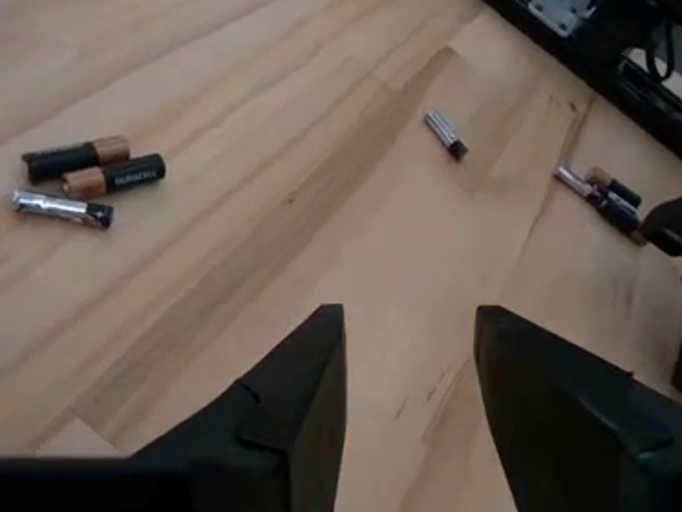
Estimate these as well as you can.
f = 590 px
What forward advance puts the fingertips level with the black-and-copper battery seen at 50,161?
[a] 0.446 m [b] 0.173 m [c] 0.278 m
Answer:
b
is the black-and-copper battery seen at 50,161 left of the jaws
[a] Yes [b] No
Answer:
a
